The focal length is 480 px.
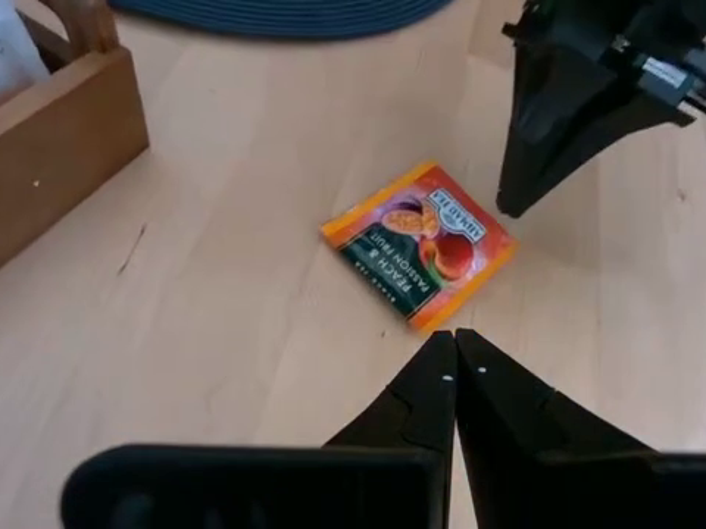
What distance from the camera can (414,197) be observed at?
0.23 metres

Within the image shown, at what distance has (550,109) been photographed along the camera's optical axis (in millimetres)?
184

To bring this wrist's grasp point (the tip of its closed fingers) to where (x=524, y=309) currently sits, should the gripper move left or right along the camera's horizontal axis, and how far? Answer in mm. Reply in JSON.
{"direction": "right", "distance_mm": 60}

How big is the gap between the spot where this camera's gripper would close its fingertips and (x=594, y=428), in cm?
5.0

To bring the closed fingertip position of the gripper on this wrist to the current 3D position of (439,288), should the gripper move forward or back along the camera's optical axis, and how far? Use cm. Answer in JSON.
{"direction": "forward", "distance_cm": 9.9}

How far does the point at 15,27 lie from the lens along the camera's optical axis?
6.24 inches

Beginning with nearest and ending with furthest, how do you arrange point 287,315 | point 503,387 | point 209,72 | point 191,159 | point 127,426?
1. point 503,387
2. point 127,426
3. point 287,315
4. point 191,159
5. point 209,72

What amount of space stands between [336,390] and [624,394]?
0.14 metres

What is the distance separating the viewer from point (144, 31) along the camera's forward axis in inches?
9.27

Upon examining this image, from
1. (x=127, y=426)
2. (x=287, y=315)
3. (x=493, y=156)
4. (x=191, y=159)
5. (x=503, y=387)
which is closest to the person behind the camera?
(x=503, y=387)

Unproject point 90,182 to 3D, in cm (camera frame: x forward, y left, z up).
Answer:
(18.8, 9.8, 3.1)

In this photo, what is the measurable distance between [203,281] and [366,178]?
0.09 meters

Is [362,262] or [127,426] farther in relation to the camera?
[362,262]

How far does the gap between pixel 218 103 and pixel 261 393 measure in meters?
0.14

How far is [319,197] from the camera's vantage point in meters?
0.22

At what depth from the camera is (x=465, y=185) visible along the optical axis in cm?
24.3

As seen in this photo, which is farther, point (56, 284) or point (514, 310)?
point (514, 310)

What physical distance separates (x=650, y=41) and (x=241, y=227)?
0.17 metres

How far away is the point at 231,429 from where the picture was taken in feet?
0.54

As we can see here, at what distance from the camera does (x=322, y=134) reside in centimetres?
23.5

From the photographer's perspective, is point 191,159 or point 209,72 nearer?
point 191,159

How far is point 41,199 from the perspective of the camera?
170mm

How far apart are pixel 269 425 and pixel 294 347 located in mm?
30

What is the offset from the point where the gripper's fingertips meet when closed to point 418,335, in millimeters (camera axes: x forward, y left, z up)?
(90, -8, -10)

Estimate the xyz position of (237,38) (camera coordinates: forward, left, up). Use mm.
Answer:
(249, 58, 115)

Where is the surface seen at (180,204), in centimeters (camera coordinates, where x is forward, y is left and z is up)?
(19.9, 6.9, 2.4)
